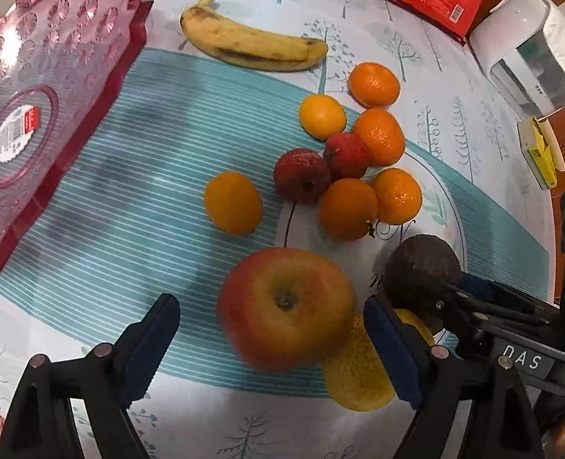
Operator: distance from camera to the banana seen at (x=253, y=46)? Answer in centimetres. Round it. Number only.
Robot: 16
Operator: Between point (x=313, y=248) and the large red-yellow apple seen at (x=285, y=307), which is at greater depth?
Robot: point (x=313, y=248)
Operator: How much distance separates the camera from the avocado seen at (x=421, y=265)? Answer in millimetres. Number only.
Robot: 144
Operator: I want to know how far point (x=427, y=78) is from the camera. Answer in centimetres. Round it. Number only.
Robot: 26
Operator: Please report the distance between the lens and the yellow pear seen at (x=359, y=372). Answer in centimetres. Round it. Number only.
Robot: 11
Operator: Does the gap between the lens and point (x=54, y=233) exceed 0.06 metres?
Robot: Yes.
